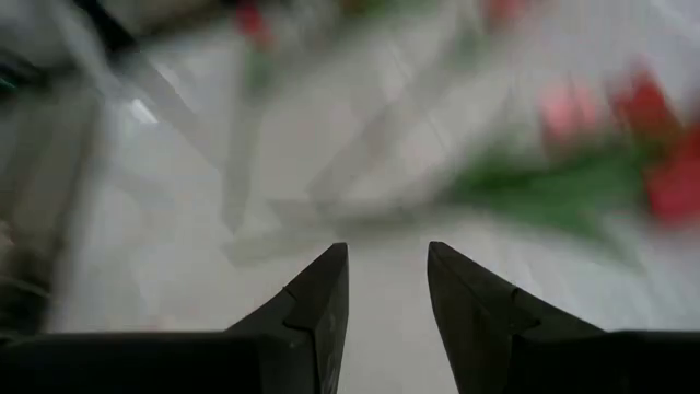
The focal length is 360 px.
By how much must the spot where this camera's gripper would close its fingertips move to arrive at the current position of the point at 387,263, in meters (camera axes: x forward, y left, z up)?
(0.165, -0.015, -0.031)

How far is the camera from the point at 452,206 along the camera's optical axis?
28.6cm

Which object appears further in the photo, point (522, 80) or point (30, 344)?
point (522, 80)

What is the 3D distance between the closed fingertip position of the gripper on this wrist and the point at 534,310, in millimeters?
50

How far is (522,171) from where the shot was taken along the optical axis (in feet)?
0.899

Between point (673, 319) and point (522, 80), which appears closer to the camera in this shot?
point (673, 319)

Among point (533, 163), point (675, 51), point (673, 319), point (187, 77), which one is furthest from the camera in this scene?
point (187, 77)

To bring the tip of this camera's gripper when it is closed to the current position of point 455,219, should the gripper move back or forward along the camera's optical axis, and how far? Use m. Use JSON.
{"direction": "forward", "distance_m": 0.170}

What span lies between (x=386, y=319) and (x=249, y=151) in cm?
23.2

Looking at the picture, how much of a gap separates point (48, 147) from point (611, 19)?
2.322 feet

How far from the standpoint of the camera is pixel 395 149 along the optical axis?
334mm

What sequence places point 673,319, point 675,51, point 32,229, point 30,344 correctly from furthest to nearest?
point 32,229
point 675,51
point 673,319
point 30,344

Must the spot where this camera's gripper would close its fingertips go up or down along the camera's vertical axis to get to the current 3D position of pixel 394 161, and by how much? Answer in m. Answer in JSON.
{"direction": "up", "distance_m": 0.053}

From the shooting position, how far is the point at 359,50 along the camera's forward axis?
0.434 meters

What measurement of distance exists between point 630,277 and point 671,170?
0.076 metres

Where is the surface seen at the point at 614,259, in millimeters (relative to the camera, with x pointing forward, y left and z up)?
(236, -174, -41)

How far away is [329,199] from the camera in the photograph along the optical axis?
320 mm

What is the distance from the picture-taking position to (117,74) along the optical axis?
522 millimetres

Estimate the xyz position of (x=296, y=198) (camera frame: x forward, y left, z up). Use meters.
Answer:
(0.330, 0.054, 0.001)

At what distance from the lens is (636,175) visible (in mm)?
244

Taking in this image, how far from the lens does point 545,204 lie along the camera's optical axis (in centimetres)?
25.6

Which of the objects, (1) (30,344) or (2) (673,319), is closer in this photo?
(1) (30,344)

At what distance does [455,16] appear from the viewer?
42.4 cm

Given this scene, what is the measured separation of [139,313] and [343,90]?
0.298 meters

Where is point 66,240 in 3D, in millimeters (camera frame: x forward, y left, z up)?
(374, 310, -44)

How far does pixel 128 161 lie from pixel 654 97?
1.704 ft

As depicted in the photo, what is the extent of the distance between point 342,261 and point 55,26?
77.9cm
